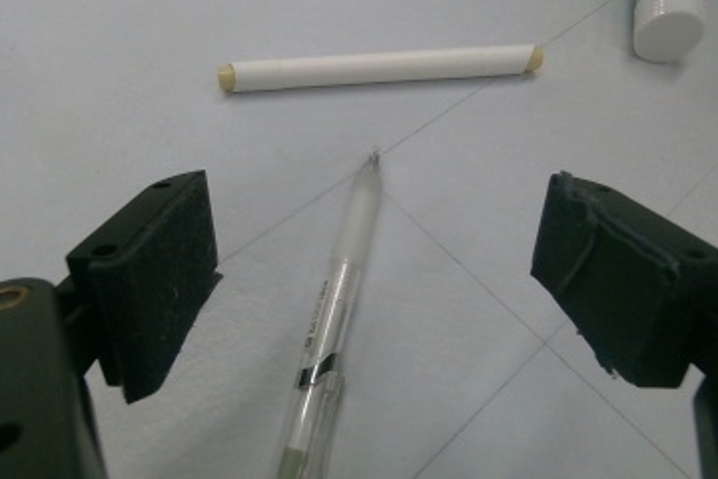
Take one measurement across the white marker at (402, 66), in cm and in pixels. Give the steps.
Actual size ≈ 14.5 cm
Edges: (218, 78), (540, 58)
Size in pixels = √((540 - 218)² + (78 - 58)²) = 323 px
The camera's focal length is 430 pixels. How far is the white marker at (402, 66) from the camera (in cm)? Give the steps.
Distance from the camera = focal length · actual size / size in pixels = 430 · 14.5 / 323 = 19.3 cm
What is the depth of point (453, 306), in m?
0.146
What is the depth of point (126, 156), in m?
0.180
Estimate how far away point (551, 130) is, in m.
0.185
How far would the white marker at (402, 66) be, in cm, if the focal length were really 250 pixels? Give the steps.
Distance from the camera = focal length · actual size / size in pixels = 250 · 14.5 / 323 = 11.2 cm
